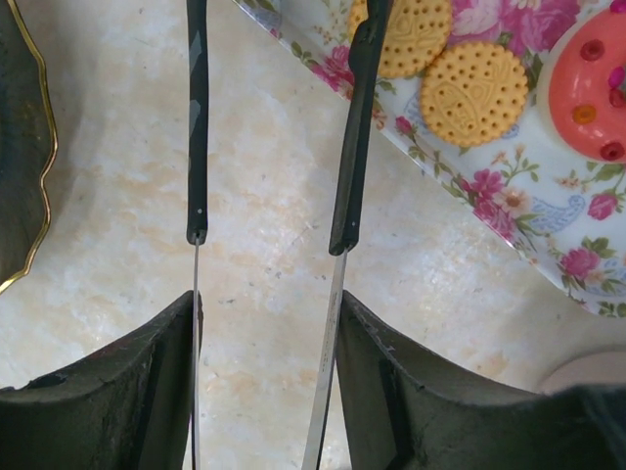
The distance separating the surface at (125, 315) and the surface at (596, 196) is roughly 29 cm.
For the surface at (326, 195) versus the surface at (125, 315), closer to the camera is the surface at (326, 195).
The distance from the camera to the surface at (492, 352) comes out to 26 cm.
